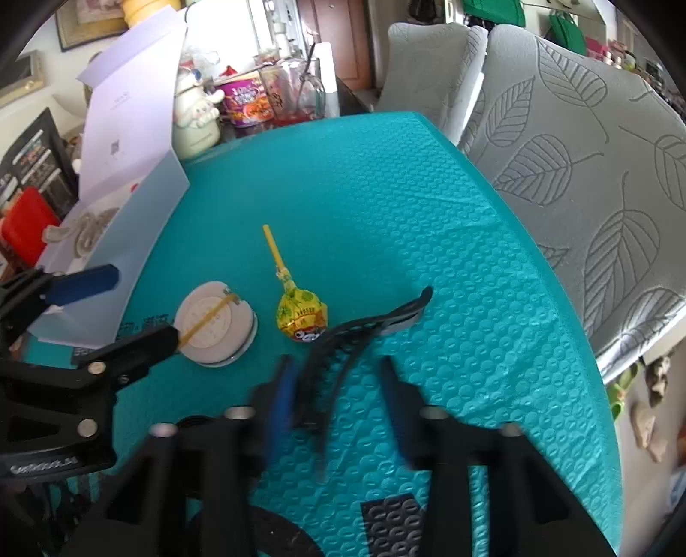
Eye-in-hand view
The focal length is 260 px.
The white figurine at (x=195, y=115) has a depth from the camera of 0.277 m.
The distance from the camera to the point at (x=227, y=375) exceeds that to the point at (x=208, y=444) by 0.073 m.
Measured from the camera, the point at (x=394, y=132) is 0.240 m away.
